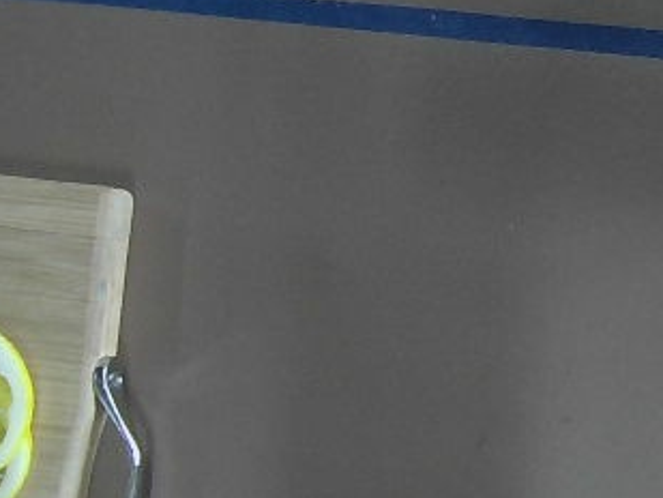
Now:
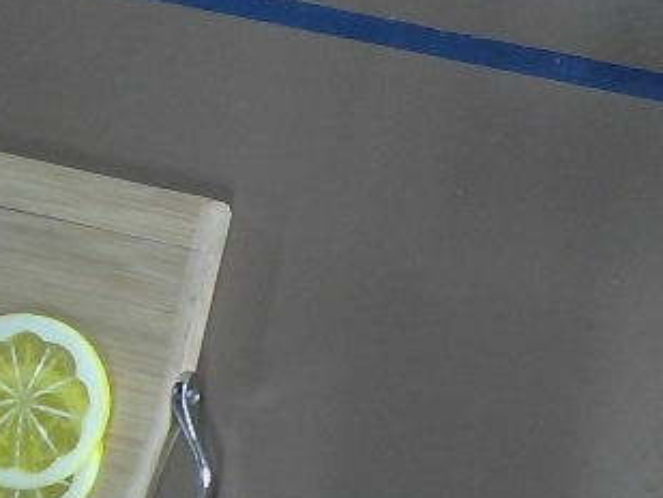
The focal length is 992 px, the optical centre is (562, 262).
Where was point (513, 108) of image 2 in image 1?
[395, 68]
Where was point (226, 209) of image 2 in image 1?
[126, 195]
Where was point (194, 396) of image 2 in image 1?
[116, 379]
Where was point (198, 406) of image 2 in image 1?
[122, 389]
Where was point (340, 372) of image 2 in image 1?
[255, 341]
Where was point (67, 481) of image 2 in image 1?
[0, 474]
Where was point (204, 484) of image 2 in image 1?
[136, 462]
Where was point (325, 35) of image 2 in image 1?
[204, 15]
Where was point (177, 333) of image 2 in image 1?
[91, 320]
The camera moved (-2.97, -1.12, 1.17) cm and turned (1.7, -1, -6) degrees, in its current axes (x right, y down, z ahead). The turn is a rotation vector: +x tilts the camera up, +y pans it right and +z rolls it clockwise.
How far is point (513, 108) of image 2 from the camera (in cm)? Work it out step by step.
Match in image 1: (395, 68)
Lens distortion: small
Without the rotation = (395, 68) rotated by (-1.7, 1, 6) degrees = (433, 83)
Parallax in x = 433 - 513 = -80 px
Pixels from centre = 433 - 562 = -129 px
Depth = (focal length × move right - pixels from centre × move ahead) / parallax = (992 × (-2.97) - (-129) × 1.17) / (-80) = (-2946.24 - (-150.93)) / (-80) = -2795.31 / (-80) = 34.9 cm
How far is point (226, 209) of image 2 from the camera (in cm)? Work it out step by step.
Match in image 1: (126, 195)
Lens distortion: small
Without the rotation = (126, 195) rotated by (-1.7, 1, 6) degrees = (155, 181)
Parallax in x = 155 - 226 = -71 px
Pixels from centre = 155 - 562 = -407 px
Depth = (focal length × move right - pixels from centre × move ahead) / parallax = (992 × (-2.97) - (-407) × 1.17) / (-71) = (-2946.24 - (-476.19)) / (-71) = -2470.05 / (-71) = 34.8 cm
